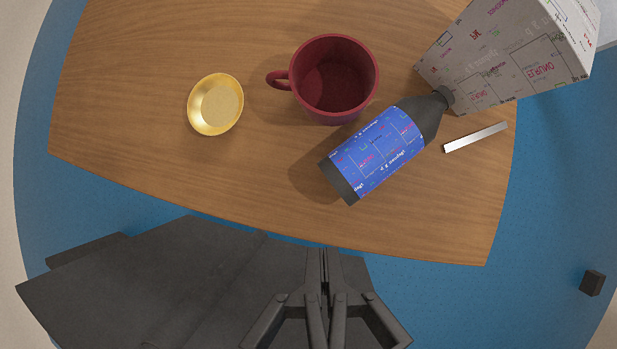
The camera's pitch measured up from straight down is 6°.
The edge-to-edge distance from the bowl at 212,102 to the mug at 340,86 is 3.9 centimeters.
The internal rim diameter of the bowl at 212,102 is 8.3 centimeters.
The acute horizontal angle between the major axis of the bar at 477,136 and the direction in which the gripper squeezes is 21°.
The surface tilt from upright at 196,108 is 43°.
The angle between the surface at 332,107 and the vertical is 90°.
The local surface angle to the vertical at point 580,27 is 90°.
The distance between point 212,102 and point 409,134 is 25.6 centimeters.
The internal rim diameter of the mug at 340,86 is 8.3 centimeters.
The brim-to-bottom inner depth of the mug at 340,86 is 7.2 centimeters.
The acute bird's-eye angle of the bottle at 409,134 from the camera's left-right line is 38°.
